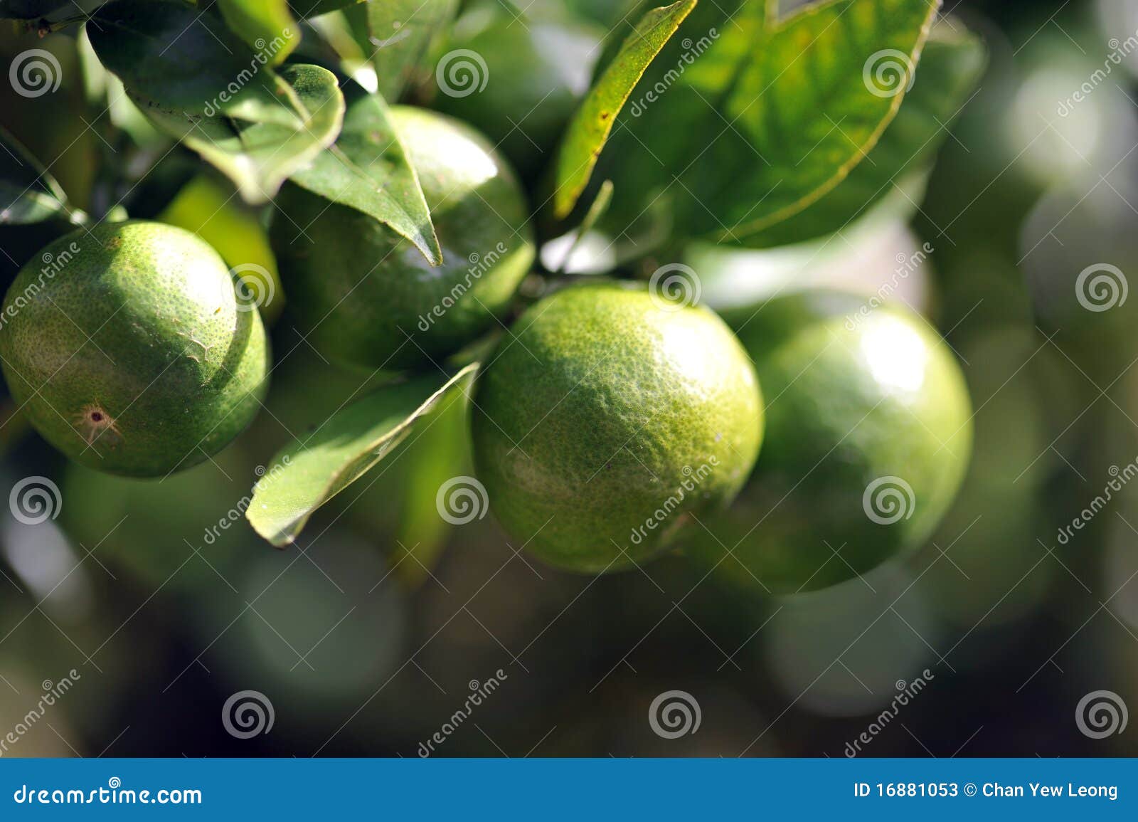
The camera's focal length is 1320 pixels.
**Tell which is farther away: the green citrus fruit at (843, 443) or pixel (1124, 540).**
Pixel (1124, 540) is the more distant one.

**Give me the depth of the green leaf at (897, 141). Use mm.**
It's about 219 mm away.

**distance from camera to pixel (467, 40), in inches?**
Its depth is about 9 in.

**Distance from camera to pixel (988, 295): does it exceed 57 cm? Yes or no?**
No

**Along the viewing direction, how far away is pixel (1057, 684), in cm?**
It's roughly 28 cm from the lens.

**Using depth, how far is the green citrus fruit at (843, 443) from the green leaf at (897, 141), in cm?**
Just about 5 cm.

